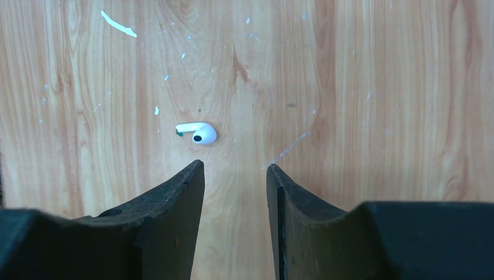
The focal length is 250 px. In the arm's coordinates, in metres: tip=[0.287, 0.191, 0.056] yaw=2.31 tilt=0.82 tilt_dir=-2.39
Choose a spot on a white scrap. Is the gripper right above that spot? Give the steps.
White scrap: at (126, 29)
Going straight down, the gripper lands at: (238, 158)
Error right in the picture ≈ -0.085 m
Error up in the picture ≈ 0.099 m
Picture right, in the arm's axes = (cos(yaw), sin(yaw)) = (cos(2.31), sin(2.31)) = (-0.674, 0.739)
Picture up, in the arm's axes = (-sin(yaw), cos(yaw)) = (-0.739, -0.674)
Move = error right × picture right + error up × picture up = -0.085 × (-0.674, 0.739) + 0.099 × (-0.739, -0.674) = (-0.016, -0.130) m
Goal = tip + move = (0.287, 0.191) + (-0.016, -0.130) = (0.271, 0.061) m
Distance to move = √((-0.016)² + (-0.130)²) = 0.131 m
Lined up (within 0.02 m)? 0.131 ≥ 0.02, so no
